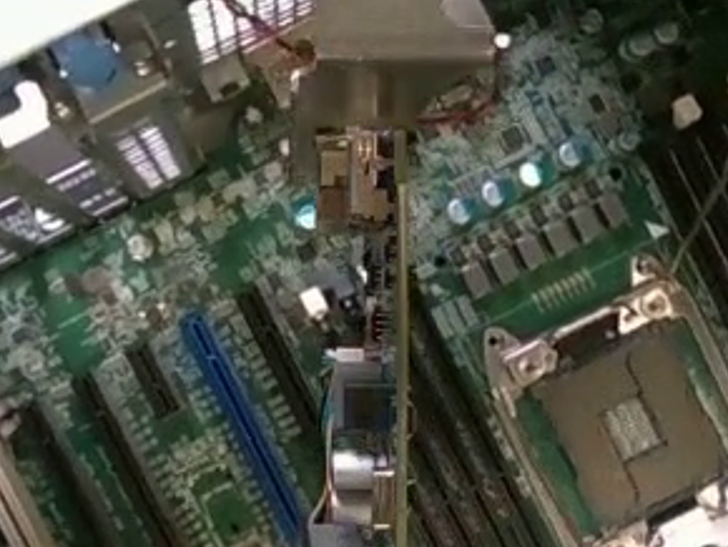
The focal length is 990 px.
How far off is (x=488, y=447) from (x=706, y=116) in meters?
0.131

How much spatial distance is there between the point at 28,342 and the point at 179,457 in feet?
0.212

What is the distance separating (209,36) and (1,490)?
15.9 centimetres

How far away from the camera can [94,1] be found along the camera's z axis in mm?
184

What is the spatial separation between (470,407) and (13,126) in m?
0.177

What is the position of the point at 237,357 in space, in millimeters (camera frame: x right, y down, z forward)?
(-43, 29, 331)

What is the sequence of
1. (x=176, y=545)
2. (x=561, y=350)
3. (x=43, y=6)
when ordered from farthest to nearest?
(x=561, y=350) > (x=176, y=545) > (x=43, y=6)

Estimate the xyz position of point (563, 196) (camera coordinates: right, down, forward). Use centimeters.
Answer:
(6.6, -2.5, 34.3)

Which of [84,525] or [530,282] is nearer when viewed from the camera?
[84,525]

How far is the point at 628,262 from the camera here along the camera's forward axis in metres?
0.343

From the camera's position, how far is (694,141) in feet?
1.130

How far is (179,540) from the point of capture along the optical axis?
0.322 metres

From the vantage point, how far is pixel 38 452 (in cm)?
32.1

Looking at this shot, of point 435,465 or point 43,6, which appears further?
point 435,465

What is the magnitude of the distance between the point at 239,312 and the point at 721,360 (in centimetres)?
16.4

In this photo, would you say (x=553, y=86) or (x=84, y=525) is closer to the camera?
(x=84, y=525)

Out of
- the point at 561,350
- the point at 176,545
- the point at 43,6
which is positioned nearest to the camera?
the point at 43,6

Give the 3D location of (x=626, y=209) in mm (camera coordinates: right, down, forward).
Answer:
(87, -21, 345)

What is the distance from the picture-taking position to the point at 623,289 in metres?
0.342

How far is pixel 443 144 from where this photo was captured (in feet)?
1.121

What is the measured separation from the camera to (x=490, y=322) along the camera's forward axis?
0.338 meters

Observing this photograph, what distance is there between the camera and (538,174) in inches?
13.24
